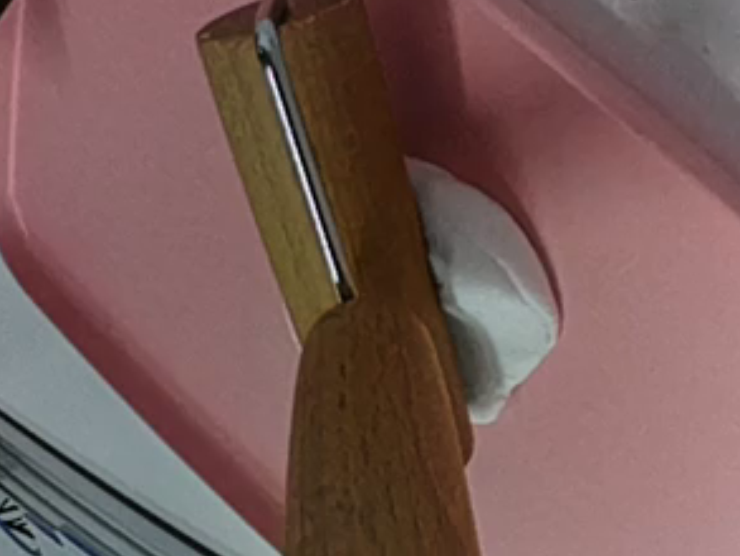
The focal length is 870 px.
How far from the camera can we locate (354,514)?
10.4 cm

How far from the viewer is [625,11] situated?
0.135 meters

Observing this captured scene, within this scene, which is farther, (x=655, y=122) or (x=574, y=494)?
(x=574, y=494)

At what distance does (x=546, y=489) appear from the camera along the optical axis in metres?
0.211

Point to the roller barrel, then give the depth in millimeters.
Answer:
(311, 160), 137 millimeters

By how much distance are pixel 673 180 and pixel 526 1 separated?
0.134ft

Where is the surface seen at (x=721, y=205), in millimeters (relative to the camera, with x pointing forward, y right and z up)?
(141, 60, 12)

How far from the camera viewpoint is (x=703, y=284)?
0.153 meters

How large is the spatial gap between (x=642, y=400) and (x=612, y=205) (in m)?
0.046

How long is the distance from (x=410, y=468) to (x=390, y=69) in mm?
90

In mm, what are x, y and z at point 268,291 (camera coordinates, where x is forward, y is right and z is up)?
(238, -28, -4)

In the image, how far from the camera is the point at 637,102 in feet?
0.467

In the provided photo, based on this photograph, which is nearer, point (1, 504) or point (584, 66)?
point (584, 66)

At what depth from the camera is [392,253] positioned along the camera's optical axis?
0.146 m

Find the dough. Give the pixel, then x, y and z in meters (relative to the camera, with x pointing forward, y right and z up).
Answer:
(488, 307), at (0.161, 0.022, -0.005)

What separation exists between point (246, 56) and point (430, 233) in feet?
0.160

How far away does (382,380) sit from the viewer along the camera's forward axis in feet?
0.411

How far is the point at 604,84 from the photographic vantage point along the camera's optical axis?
14.3 centimetres

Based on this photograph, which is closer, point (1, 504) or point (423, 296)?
point (423, 296)
